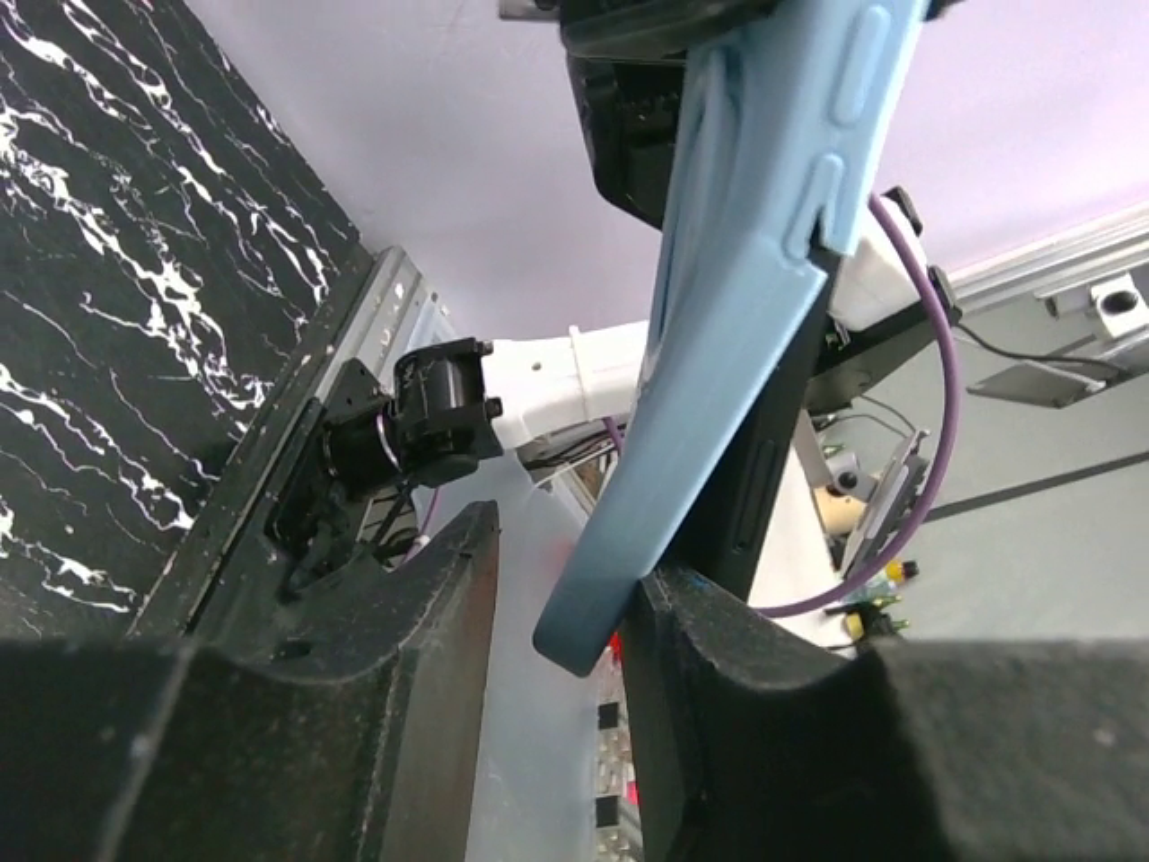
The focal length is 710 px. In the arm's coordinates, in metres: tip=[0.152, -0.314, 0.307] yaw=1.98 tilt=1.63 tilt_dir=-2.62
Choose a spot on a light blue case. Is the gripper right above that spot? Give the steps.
Light blue case: pixel (787, 99)
Where the gripper would land: left of the picture
Error right in the picture: about -0.064 m (measured parallel to the ground, though from here the point appears right of the landing spot)
Error up in the picture: about -0.012 m
Picture right, in the arm's axes = (cos(yaw), sin(yaw)) = (cos(1.98), sin(1.98)) = (-0.398, 0.917)
Picture up, in the arm's axes = (-sin(yaw), cos(yaw)) = (-0.917, -0.398)
Move = error right * picture right + error up * picture up = -0.064 * (-0.398, 0.917) + (-0.012) * (-0.917, -0.398) = (0.036, -0.054) m
Target = tip + move = (0.152, -0.314) + (0.036, -0.054) = (0.188, -0.368) m
Distance to move = sqrt(0.036^2 + (-0.054)^2) = 0.065 m
Lined up (within 0.02 m)? 0.065 >= 0.02, so no
